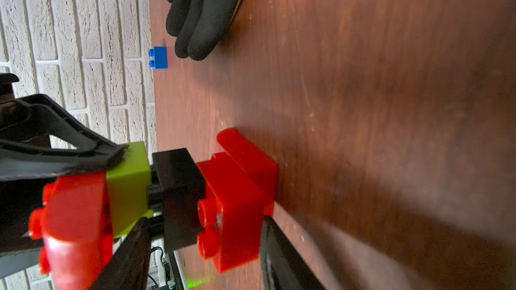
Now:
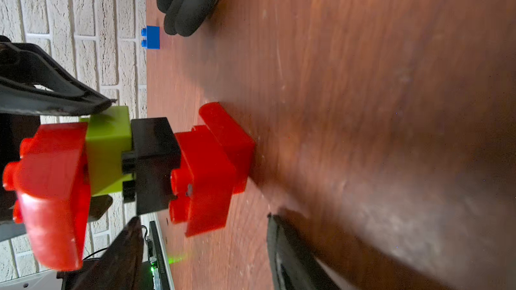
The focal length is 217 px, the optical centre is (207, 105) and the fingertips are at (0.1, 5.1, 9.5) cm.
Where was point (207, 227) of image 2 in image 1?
[240, 258]
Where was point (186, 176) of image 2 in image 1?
[213, 206]
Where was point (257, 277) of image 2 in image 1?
out of view
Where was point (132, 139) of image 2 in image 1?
[154, 173]
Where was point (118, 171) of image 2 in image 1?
[144, 207]
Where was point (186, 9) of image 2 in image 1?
[199, 35]
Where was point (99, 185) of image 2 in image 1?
[123, 223]
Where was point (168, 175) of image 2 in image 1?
[194, 206]
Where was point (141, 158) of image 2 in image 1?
[166, 191]
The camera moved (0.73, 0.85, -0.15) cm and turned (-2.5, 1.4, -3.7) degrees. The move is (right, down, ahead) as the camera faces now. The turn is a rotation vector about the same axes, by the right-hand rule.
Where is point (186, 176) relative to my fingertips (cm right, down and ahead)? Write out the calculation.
Match in image 1: (213, 206)
Lens distortion: small, but non-square pixels can throw off triangulation
Depth ≈ 9.1 cm
Right of the camera ≈ -0.9 cm
Down from the camera ≈ 2.8 cm
Offset = (right, down, depth) - fingertips = (-0.9, 2.8, 9.1) - (0.1, 5.1, 9.5) = (-1.0, -2.3, -0.4) cm
Between the fingers? no
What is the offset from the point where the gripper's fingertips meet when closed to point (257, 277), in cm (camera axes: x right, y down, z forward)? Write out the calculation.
Match in image 1: out of view, so can't triangulate
Depth ≈ 10.6 cm
Right of the camera ≈ 2.5 cm
Down from the camera ≈ 7.9 cm
Offset = (right, down, depth) - fingertips = (2.5, 7.9, 10.6) - (0.1, 5.1, 9.5) = (2.4, 2.8, 1.1) cm
Between the fingers? no
